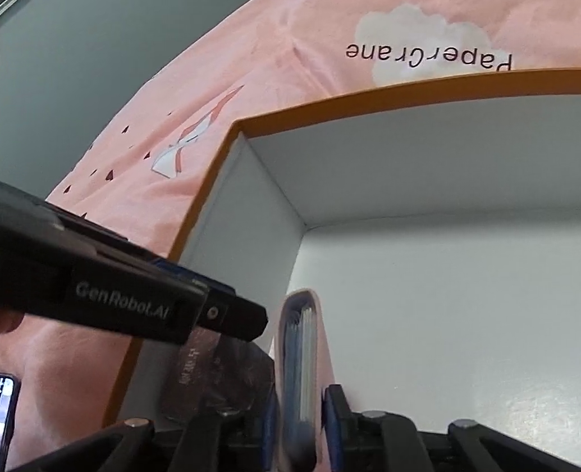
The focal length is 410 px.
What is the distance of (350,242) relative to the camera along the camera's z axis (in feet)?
1.026

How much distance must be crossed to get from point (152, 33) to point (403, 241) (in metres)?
1.343

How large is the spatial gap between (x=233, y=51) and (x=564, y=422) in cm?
51.8

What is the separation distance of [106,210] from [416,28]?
0.359 m

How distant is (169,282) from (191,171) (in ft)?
0.815

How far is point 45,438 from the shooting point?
20.6 cm

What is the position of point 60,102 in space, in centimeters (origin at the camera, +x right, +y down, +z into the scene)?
(-71.0, -43.5, 112.5)

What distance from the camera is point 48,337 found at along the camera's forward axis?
9.53 inches

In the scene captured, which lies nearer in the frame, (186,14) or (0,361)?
(0,361)

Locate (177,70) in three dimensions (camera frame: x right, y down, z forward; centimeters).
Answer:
(-17.7, -26.5, 61.2)

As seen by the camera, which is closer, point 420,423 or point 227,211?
point 420,423

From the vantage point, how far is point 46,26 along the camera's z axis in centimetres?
101.8

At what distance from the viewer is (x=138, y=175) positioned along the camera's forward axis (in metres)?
0.420

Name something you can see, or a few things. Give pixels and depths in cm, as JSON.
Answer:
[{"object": "pink case", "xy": [301, 365], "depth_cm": 13.4}, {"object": "box", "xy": [478, 85], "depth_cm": 19.5}]

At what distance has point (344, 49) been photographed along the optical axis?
0.412 metres

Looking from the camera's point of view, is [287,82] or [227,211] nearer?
[227,211]

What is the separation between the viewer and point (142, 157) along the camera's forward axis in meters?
0.485

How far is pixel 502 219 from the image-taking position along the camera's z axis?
0.262 metres
